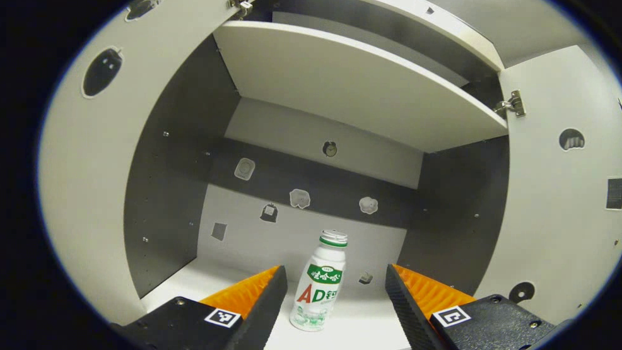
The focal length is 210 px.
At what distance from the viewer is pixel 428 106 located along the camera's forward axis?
0.887 feet

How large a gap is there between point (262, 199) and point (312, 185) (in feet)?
0.383

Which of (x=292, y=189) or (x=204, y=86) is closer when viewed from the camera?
(x=204, y=86)

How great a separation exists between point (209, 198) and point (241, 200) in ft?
0.256

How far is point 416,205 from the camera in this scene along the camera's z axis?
45.1 cm

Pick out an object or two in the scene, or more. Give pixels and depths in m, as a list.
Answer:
- uncapped yogurt-drink bottle (318, 280): 0.235 m
- cabinet (352, 82): 0.281 m

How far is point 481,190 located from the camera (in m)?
0.259

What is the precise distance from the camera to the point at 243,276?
40.1 cm

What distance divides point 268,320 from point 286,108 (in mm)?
441

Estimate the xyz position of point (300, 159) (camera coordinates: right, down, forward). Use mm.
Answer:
(-23, -37, 440)

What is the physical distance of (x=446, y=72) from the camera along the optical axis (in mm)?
322

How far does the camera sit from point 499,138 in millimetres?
234

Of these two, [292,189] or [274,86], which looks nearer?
[274,86]

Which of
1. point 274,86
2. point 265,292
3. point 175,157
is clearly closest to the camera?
point 265,292

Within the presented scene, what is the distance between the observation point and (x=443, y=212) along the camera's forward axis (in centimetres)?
34.8

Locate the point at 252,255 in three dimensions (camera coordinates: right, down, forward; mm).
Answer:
(-142, 209, 422)

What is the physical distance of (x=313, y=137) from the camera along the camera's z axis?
0.444 meters

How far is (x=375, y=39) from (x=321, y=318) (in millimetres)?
590
